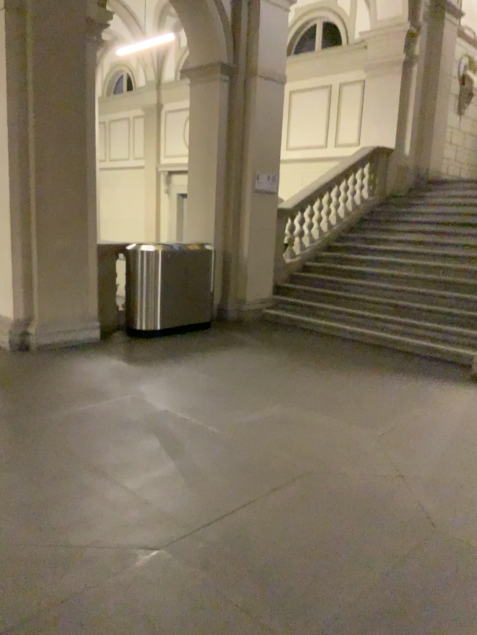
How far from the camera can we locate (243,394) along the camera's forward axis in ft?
13.5

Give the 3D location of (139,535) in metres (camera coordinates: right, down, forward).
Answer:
(-0.42, 0.97, 2.27)

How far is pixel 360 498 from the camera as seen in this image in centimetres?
266

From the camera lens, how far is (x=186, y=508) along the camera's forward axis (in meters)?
2.50

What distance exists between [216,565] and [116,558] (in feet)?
1.31

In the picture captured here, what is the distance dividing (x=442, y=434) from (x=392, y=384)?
39.6 inches

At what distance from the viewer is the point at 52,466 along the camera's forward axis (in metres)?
2.84

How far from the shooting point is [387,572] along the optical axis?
82.9 inches

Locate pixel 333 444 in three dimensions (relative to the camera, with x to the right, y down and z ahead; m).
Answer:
(0.59, 0.83, 3.30)

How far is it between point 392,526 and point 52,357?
11.4 ft

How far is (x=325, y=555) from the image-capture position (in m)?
2.19

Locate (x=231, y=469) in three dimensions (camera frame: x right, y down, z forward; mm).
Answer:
(-36, 873, 2918)

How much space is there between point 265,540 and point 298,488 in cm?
50

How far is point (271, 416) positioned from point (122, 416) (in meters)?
1.02

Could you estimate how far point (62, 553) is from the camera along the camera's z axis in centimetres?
213

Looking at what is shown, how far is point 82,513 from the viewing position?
2.41m

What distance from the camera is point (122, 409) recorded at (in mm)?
3695
